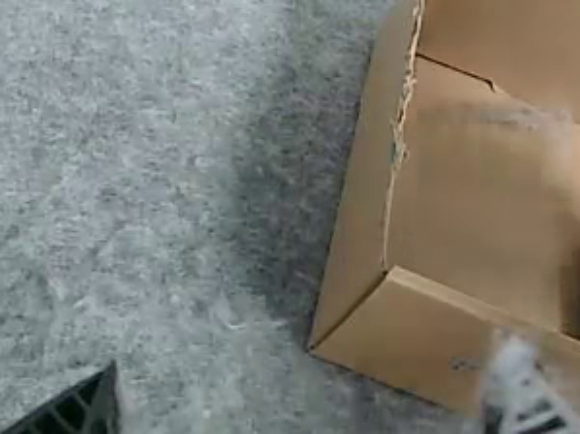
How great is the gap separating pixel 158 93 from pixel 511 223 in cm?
13.1

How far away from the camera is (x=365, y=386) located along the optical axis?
25.9 cm

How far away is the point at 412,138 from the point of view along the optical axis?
1.069 ft

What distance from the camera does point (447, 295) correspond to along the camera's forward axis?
228 millimetres

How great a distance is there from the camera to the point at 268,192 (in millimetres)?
289

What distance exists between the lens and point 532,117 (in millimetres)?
359

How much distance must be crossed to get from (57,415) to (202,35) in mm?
220

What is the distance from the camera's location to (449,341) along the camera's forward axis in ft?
0.791

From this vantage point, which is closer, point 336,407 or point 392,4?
point 336,407

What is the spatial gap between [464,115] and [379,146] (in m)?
0.081

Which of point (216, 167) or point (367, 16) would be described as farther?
point (367, 16)

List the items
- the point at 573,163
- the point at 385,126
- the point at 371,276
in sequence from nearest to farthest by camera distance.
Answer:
1. the point at 371,276
2. the point at 385,126
3. the point at 573,163

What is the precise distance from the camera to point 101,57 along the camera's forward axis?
0.294 m

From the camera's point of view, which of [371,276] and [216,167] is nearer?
[371,276]

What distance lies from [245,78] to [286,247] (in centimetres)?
7.1

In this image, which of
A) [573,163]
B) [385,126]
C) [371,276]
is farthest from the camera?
[573,163]

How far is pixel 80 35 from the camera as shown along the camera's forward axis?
11.65 inches

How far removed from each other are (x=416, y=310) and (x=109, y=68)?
134 millimetres

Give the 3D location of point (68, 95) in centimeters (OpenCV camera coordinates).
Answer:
(-7.1, -4.0, 28.0)

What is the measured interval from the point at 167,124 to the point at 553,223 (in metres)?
0.143

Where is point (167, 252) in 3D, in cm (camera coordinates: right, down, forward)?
(-3.6, 1.1, 26.0)

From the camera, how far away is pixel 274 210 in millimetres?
286

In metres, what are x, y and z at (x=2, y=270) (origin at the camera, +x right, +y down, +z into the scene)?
(-0.079, 0.015, 0.235)
